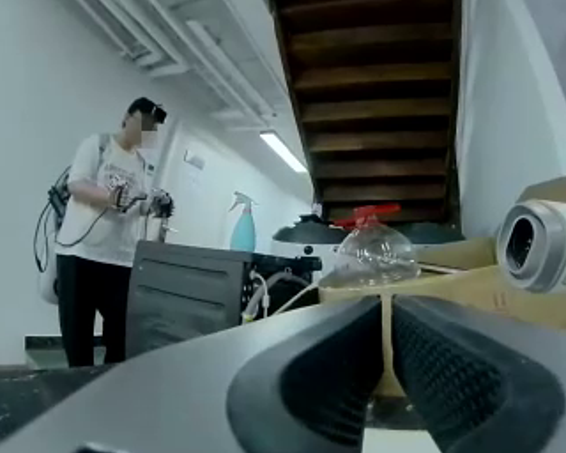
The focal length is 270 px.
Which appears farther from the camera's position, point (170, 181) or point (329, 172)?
point (170, 181)

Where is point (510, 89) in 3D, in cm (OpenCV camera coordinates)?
(101.3, -61.5, 80.9)

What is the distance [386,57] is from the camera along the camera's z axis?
4.989 ft

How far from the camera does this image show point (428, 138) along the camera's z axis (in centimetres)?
180.9

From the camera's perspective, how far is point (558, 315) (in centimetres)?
34.0

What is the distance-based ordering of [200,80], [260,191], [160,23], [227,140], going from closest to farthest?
[160,23]
[200,80]
[227,140]
[260,191]

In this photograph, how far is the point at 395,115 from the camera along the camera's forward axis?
5.730 ft

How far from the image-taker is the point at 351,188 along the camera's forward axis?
2.513m

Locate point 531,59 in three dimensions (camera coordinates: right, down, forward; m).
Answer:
(0.908, -0.623, 0.578)

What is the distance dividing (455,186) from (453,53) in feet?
4.511

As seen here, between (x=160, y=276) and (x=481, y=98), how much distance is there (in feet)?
6.524

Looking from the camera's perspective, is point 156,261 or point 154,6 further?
point 154,6

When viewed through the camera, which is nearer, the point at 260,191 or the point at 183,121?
the point at 183,121

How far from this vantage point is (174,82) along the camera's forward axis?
2.542 metres

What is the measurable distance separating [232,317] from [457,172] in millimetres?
2472

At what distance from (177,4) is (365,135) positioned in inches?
72.64

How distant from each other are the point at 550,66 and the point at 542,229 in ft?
3.551

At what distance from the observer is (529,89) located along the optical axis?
63.0 cm

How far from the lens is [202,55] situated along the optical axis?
6.468ft

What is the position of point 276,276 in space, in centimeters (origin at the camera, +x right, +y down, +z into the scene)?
(-2.3, 16.7, 93.7)

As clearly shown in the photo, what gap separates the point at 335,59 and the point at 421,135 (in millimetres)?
923

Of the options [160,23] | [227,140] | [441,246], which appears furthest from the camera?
[227,140]

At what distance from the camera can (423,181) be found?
86.45 inches
